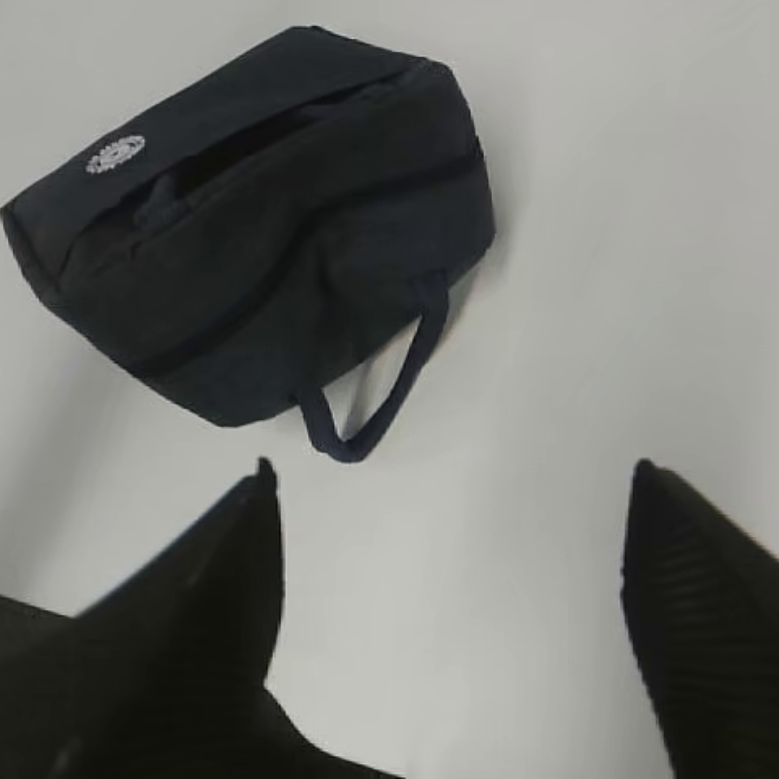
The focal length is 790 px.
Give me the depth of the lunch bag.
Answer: 36.4 cm
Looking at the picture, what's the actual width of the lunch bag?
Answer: 20.7 cm
